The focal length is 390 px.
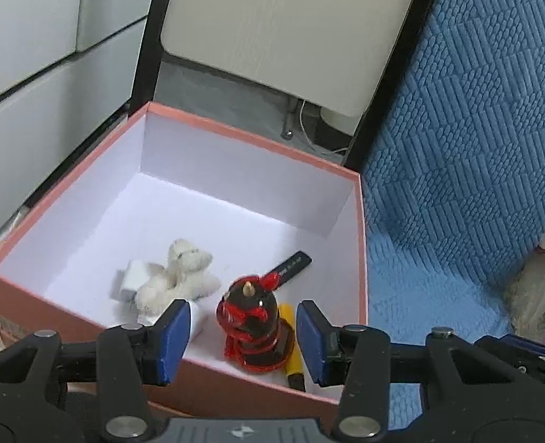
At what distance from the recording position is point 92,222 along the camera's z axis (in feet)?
1.481

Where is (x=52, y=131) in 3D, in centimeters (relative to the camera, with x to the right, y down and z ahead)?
(-36.3, -15.1, 57.9)

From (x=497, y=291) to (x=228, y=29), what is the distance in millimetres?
611

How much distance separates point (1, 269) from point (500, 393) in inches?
13.12

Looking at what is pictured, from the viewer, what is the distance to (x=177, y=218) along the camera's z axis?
0.523 m

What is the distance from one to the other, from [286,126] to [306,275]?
4.052ft

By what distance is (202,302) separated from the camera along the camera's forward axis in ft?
1.428

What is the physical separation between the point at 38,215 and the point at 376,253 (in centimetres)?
46.5

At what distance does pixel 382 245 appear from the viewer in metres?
0.598

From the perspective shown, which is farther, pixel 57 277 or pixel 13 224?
pixel 13 224

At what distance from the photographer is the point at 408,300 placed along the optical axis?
54.8 centimetres

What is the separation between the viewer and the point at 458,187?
54.4 cm

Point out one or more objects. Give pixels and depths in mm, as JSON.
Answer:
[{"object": "pink cardboard box", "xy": [210, 390], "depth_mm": 273}, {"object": "glossy red-and-black figurine", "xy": [253, 327], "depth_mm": 351}]

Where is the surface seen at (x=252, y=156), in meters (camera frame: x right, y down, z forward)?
(-0.026, -0.087, 0.529)

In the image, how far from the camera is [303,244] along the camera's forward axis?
0.565 meters

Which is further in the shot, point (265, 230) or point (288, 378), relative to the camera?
point (265, 230)

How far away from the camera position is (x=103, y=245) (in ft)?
1.473

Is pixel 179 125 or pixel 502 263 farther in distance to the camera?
pixel 502 263
